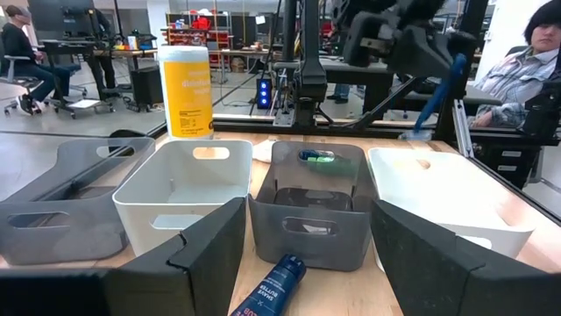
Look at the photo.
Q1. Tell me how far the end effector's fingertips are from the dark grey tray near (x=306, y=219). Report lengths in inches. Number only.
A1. 7.4

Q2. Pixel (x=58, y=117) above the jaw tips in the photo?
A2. yes

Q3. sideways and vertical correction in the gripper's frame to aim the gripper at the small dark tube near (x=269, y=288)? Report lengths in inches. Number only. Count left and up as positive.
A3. [+0.9, -5.8]

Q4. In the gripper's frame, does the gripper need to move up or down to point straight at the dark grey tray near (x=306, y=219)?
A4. down

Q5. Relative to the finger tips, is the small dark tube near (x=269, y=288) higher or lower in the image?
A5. lower

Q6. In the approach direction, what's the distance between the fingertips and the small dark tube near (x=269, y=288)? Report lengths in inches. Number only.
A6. 4.4

